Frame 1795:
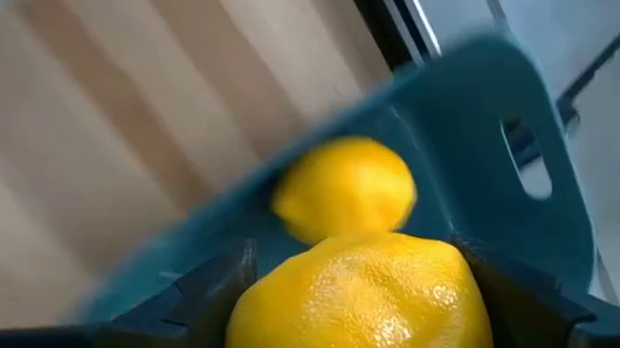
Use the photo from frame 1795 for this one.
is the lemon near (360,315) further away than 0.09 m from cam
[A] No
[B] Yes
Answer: A
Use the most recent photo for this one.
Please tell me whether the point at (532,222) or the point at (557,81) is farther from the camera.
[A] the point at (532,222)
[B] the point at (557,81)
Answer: B
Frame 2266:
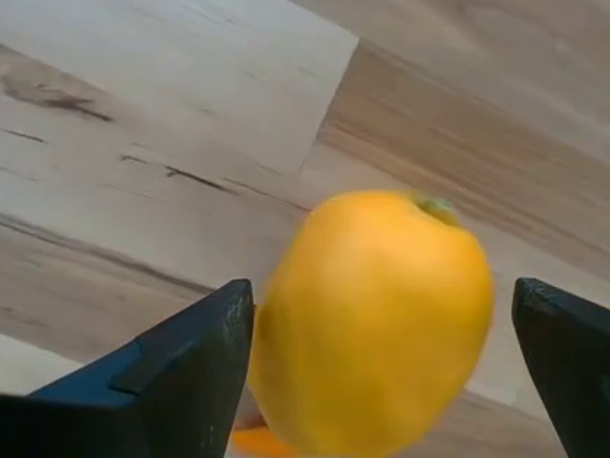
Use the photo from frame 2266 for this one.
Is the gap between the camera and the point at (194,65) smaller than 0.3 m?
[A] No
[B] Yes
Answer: B
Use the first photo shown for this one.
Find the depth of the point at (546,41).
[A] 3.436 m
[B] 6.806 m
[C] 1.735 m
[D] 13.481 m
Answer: C
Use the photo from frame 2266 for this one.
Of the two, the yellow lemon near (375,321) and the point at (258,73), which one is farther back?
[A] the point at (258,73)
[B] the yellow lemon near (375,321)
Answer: A
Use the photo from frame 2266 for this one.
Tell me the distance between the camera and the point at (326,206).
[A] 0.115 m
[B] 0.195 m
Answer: A
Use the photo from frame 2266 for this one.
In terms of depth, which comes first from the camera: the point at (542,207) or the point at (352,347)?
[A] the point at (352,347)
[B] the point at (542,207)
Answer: A
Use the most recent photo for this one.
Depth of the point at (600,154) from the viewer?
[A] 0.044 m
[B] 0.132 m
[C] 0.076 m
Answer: B
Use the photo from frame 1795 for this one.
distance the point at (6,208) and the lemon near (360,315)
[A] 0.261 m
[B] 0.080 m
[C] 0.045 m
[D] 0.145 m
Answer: D
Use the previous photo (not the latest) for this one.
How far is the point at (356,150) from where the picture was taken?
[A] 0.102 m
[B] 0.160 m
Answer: B
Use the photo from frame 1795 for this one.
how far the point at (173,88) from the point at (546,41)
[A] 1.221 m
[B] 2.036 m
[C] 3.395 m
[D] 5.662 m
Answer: B
